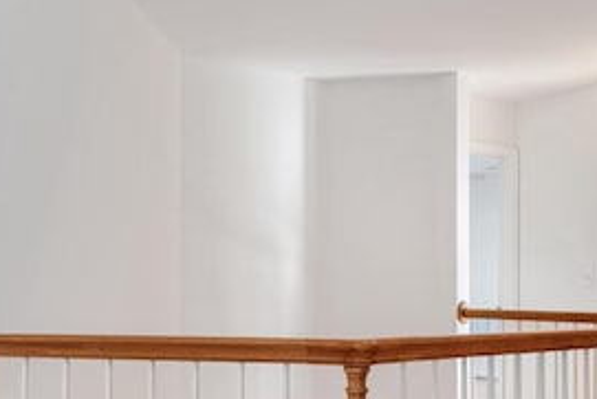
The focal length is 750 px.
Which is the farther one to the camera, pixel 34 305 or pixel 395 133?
pixel 395 133

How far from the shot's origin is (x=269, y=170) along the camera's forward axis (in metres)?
4.45

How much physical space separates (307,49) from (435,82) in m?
0.99

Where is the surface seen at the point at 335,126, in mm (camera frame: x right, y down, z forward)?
(225, -437, 4839)

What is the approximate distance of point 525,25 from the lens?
397cm

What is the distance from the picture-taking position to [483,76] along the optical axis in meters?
4.89

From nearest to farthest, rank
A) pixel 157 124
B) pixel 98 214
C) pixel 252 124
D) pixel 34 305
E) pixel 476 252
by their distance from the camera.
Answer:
pixel 34 305
pixel 98 214
pixel 157 124
pixel 252 124
pixel 476 252

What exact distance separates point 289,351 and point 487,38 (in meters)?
2.91

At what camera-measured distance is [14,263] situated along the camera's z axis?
223cm

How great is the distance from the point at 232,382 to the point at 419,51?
6.79 feet

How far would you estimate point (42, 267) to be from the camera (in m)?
2.38

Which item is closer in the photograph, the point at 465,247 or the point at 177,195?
the point at 177,195

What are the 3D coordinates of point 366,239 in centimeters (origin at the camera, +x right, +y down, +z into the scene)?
(42, 26, 471)

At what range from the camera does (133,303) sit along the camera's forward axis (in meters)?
3.13

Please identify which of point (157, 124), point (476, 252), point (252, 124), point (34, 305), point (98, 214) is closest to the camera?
point (34, 305)

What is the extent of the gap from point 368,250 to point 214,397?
4.73 feet

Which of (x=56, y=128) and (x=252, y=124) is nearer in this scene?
(x=56, y=128)

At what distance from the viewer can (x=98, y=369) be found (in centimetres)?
264

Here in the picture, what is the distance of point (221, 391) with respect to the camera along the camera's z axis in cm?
383

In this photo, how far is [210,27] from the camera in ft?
12.5

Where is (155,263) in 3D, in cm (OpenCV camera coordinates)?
(-67, 30, 345)

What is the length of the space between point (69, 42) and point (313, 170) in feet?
7.35

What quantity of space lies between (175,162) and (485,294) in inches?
225
